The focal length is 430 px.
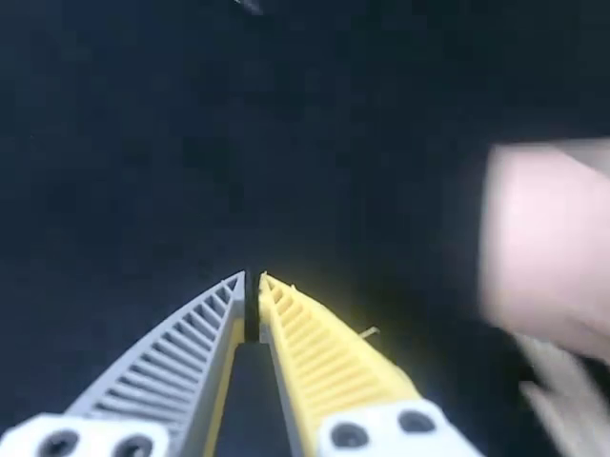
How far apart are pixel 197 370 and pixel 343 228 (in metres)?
0.099

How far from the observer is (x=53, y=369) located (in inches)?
7.44

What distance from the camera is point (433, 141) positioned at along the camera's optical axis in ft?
0.596

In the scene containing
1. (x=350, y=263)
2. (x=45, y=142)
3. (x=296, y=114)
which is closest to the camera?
(x=350, y=263)

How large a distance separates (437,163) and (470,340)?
7.0 centimetres

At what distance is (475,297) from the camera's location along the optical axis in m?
0.159

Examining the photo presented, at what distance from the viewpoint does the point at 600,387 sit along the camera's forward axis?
0.141 m

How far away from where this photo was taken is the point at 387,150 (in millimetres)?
185

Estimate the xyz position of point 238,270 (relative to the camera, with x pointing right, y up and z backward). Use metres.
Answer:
(-0.023, -0.020, -0.182)

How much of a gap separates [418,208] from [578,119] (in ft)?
0.234

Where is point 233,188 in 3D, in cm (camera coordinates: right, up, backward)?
(-2.8, 1.6, -19.5)

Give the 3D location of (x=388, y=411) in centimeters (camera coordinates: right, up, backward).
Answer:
(1.7, -3.4, -7.8)

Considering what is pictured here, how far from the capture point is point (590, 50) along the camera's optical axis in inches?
7.04

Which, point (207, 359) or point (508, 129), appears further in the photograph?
point (508, 129)

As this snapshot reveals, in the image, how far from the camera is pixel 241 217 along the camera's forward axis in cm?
19.0

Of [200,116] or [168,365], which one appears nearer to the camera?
[168,365]

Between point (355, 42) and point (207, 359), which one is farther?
point (355, 42)

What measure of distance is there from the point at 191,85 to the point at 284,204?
83 millimetres

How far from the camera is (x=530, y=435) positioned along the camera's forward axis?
0.464 feet

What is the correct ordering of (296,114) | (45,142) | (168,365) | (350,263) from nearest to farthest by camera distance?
(168,365)
(350,263)
(296,114)
(45,142)

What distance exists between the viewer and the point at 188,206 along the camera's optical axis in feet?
0.650

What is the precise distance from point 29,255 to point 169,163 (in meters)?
0.081

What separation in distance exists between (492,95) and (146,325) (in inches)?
6.89
